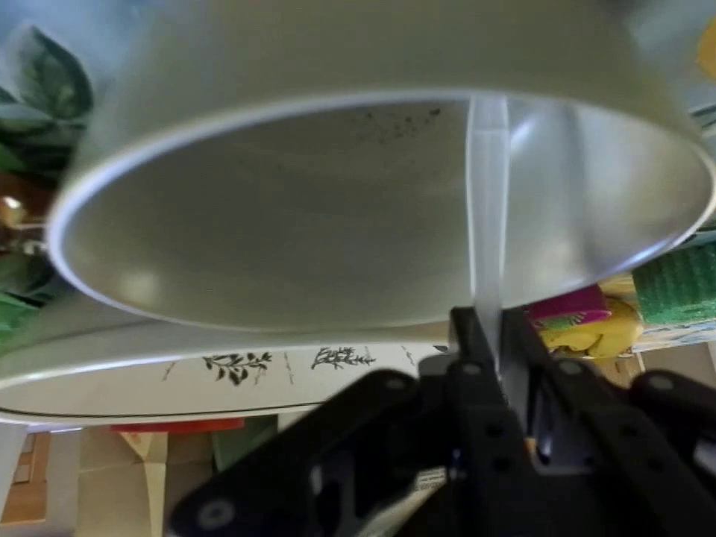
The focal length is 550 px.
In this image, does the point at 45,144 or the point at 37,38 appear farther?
the point at 45,144

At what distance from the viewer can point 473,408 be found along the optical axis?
0.100 m

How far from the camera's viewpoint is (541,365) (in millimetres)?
125

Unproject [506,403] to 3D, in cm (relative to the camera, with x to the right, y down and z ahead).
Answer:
(2.8, 2.6, 10.2)

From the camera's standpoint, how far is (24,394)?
12.62 inches

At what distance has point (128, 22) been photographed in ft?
0.465

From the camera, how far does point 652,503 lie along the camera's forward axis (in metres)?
0.075

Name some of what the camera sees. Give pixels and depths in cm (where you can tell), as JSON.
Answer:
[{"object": "small white bowl", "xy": [272, 209]}, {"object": "clear plastic knife", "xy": [488, 187]}, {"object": "green sponge", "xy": [712, 279], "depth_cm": 34.5}]

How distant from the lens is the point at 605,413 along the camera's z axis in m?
0.097

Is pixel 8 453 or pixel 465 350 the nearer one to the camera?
pixel 465 350

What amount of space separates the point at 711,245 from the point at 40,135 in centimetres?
37.4

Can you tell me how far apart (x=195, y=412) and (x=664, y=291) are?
0.366 metres

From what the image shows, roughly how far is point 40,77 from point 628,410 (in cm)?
17.0

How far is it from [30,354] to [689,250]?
14.69 inches

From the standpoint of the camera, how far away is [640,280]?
15.11 inches

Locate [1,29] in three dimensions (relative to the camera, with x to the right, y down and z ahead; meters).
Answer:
(-0.088, -0.059, 0.142)

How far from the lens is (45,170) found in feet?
0.664

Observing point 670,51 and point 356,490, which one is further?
point 670,51
